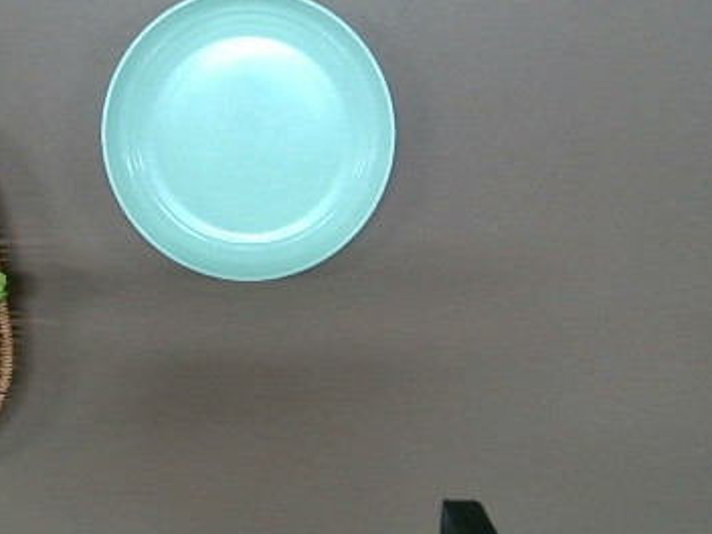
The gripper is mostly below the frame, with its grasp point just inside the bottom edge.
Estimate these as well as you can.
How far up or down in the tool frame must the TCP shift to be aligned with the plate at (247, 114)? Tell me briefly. The gripper should go 10.1cm up.
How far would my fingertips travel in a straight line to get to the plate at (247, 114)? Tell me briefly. 40.2cm, roughly.
